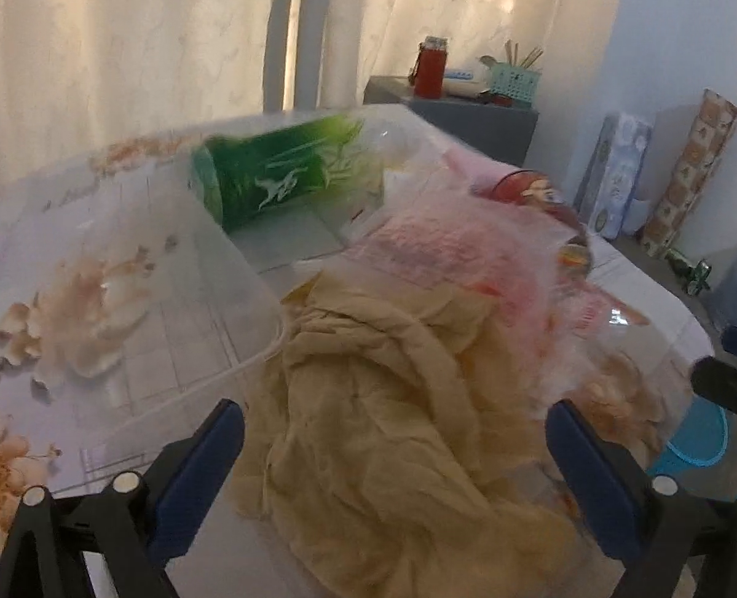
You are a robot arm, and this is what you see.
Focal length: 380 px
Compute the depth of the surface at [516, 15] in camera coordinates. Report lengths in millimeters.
1016 millimeters
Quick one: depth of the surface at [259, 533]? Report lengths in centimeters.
11.4 centimeters
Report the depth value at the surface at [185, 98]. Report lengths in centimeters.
76.8 centimeters
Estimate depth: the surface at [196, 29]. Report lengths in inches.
26.3 inches
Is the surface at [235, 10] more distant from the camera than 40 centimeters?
yes
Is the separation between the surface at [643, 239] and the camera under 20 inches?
no
